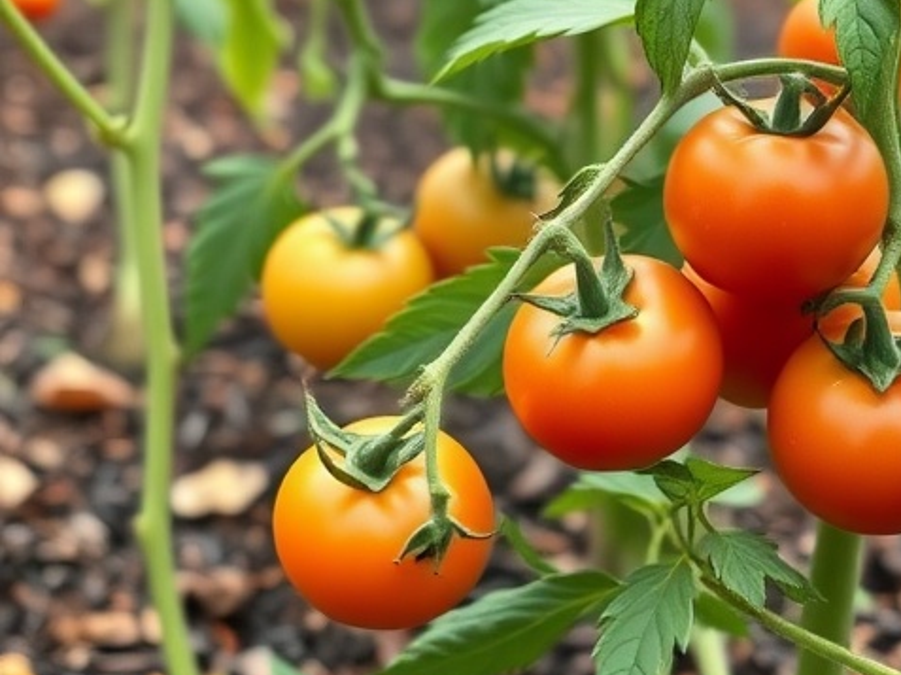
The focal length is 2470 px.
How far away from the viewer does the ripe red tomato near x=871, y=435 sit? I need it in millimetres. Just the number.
660
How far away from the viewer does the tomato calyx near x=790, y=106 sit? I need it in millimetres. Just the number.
662
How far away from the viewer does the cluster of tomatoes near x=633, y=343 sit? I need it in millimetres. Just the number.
657
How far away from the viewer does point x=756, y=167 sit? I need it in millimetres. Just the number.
649
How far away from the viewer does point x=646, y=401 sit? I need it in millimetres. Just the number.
657
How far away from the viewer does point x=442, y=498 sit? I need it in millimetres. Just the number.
670
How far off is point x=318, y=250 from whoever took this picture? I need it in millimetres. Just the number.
880
